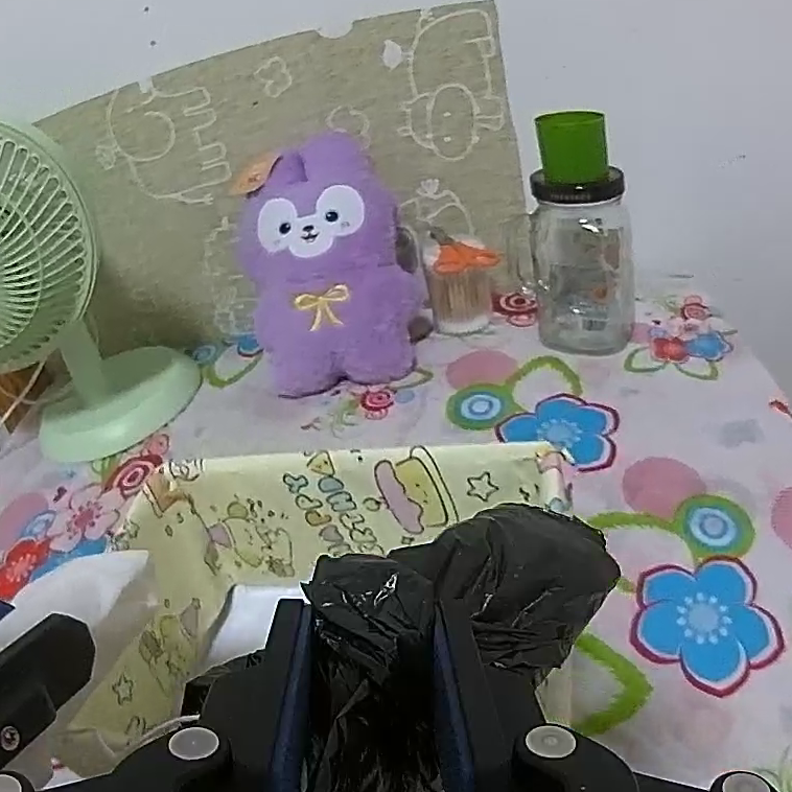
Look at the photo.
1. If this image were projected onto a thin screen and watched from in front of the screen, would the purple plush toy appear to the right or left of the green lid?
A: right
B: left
B: left
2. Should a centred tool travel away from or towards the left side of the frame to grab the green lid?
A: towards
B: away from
B: away from
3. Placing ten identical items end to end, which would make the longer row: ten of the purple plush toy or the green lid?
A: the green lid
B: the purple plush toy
B: the purple plush toy
